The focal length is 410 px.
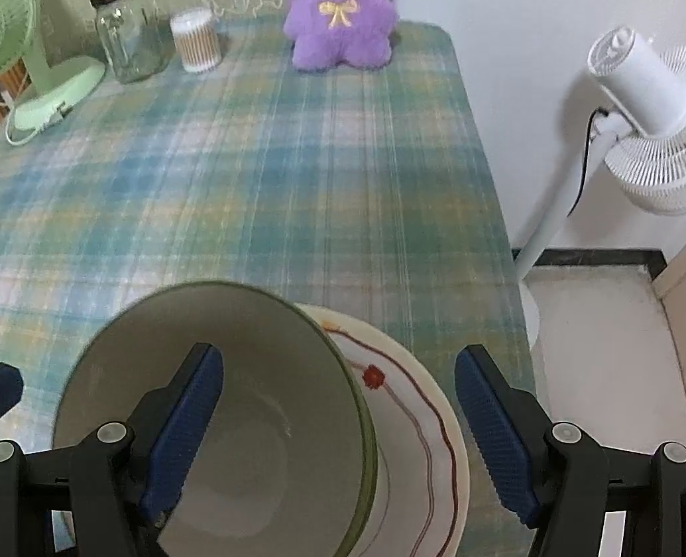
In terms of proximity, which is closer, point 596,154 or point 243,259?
point 243,259

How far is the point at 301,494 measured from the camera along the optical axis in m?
0.12

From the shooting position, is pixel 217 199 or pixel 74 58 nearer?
pixel 217 199

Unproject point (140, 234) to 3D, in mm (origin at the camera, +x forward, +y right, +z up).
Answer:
(328, -179, 37)

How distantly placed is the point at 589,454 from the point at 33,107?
0.68 m

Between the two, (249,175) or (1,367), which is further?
(249,175)

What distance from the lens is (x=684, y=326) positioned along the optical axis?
0.91 meters

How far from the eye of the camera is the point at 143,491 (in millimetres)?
66

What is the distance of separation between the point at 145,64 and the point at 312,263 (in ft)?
1.28

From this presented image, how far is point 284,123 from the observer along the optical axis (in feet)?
1.29

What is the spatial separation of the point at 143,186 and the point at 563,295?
3.639ft

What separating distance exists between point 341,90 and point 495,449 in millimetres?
417

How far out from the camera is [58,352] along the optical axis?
0.27 m

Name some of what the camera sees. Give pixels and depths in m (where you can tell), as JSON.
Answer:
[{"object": "glass jar", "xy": [128, 32]}, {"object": "table", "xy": [274, 189], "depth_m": 0.347}]

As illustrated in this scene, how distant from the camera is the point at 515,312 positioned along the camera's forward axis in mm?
279

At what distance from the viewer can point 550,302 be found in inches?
41.89

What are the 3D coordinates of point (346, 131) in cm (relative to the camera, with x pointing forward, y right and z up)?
(38.3, 0.4, 14.4)

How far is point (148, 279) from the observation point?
304 mm
